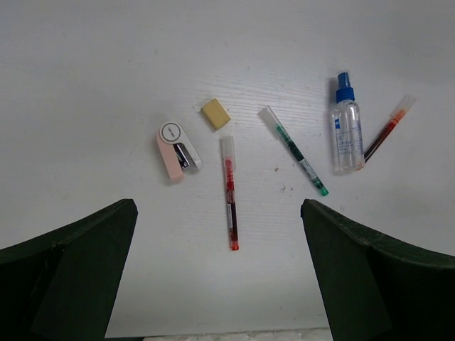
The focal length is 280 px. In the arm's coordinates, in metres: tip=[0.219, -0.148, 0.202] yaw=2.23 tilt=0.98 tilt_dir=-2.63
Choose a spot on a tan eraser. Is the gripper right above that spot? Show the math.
Tan eraser: at (212, 110)
Going straight down, the gripper lands at: (192, 199)
Offset right in the image ≈ 0.022 m
Offset up in the image ≈ 0.107 m
Image right, in the arm's axes = (cos(yaw), sin(yaw)) = (cos(2.23), sin(2.23)) = (-0.612, 0.790)
Image up, in the arm's axes = (-sin(yaw), cos(yaw)) = (-0.790, -0.612)
Move = offset right × image right + offset up × image up = 0.022 × (-0.612, 0.790) + 0.107 × (-0.790, -0.612) = (-0.098, -0.048) m
New position = tip + move = (0.219, -0.148) + (-0.098, -0.048) = (0.121, -0.196) m
Length of the move = √((-0.098)² + (-0.048)²) = 0.109 m
Lined up (within 0.02 m)? 0.109 ≥ 0.02, so no
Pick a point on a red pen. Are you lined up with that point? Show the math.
Red pen: at (228, 154)
Going straight down, the gripper lands at: (192, 199)
Offset right in the image ≈ 0.044 m
Offset up in the image ≈ 0.056 m
Image right, in the arm's axes = (cos(yaw), sin(yaw)) = (cos(2.23), sin(2.23)) = (-0.612, 0.790)
Image up, in the arm's axes = (-sin(yaw), cos(yaw)) = (-0.790, -0.612)
Move = offset right × image right + offset up × image up = 0.044 × (-0.612, 0.790) + 0.056 × (-0.790, -0.612) = (-0.071, 0.000) m
New position = tip + move = (0.219, -0.148) + (-0.071, 0.000) = (0.148, -0.148) m
Length of the move = √((-0.071)² + 0.000²) = 0.071 m
Lined up (within 0.02 m)? 0.071 ≥ 0.02, so no
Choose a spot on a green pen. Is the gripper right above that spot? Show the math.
Green pen: at (266, 114)
Going straight down, the gripper lands at: (192, 199)
Offset right in the image ≈ 0.093 m
Offset up in the image ≈ 0.109 m
Image right, in the arm's axes = (cos(yaw), sin(yaw)) = (cos(2.23), sin(2.23)) = (-0.612, 0.790)
Image up, in the arm's axes = (-sin(yaw), cos(yaw)) = (-0.790, -0.612)
Move = offset right × image right + offset up × image up = 0.093 × (-0.612, 0.790) + 0.109 × (-0.790, -0.612) = (-0.143, 0.007) m
New position = tip + move = (0.219, -0.148) + (-0.143, 0.007) = (0.076, -0.141) m
Length of the move = √((-0.143)² + 0.007²) = 0.143 m
Lined up (within 0.02 m)? 0.143 ≥ 0.02, so no
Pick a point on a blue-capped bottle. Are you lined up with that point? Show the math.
Blue-capped bottle: at (348, 141)
Going straight down, the gripper lands at: (192, 199)
Offset right in the image ≈ 0.196 m
Offset up in the image ≈ 0.072 m
Image right, in the arm's axes = (cos(yaw), sin(yaw)) = (cos(2.23), sin(2.23)) = (-0.612, 0.790)
Image up, in the arm's axes = (-sin(yaw), cos(yaw)) = (-0.790, -0.612)
Move = offset right × image right + offset up × image up = 0.196 × (-0.612, 0.790) + 0.072 × (-0.790, -0.612) = (-0.177, 0.111) m
New position = tip + move = (0.219, -0.148) + (-0.177, 0.111) = (0.042, -0.037) m
Length of the move = √((-0.177)² + 0.111²) = 0.209 m
Lined up (within 0.02 m)? 0.209 ≥ 0.02, so no
